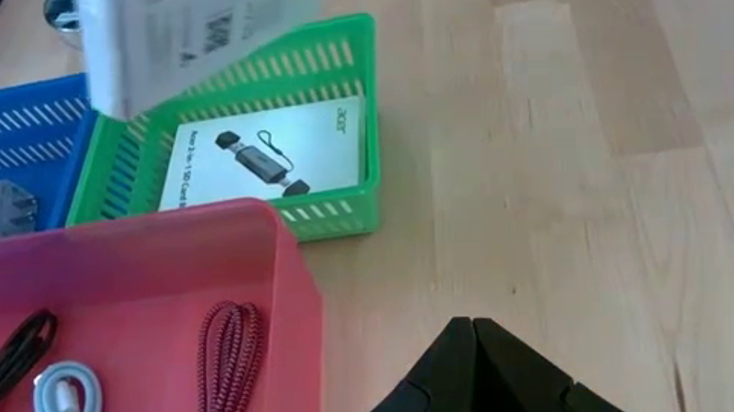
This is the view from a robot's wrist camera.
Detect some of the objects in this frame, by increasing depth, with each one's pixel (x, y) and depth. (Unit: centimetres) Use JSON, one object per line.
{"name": "green plastic basket", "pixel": [123, 173], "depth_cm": 26.2}
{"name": "white package", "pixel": [311, 147], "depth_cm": 27.3}

